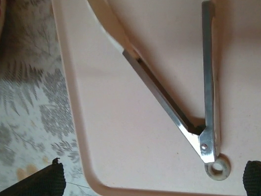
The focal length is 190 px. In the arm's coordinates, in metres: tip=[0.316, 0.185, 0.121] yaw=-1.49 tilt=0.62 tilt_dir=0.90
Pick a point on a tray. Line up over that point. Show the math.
Tray: at (131, 151)
Spot straight below the gripper: (200, 137)
Offset right in the picture ≈ -0.089 m
Offset up in the picture ≈ -0.028 m
Picture right, in the arm's axes = (cos(yaw), sin(yaw)) = (cos(-1.49), sin(-1.49)) = (0.081, -0.997)
Picture up, in the arm's axes = (-sin(yaw), cos(yaw)) = (0.997, 0.081)
Move = offset right · picture right + offset up · picture up = -0.089 · (0.081, -0.997) + (-0.028) · (0.997, 0.081) = (-0.035, 0.086) m
New position = tip + move = (0.316, 0.185) + (-0.035, 0.086) = (0.281, 0.271) m
Distance to move = √((-0.035)² + 0.086²) = 0.093 m
Lined up before moving (within 0.02 m)? 0.093 ≥ 0.02, so no
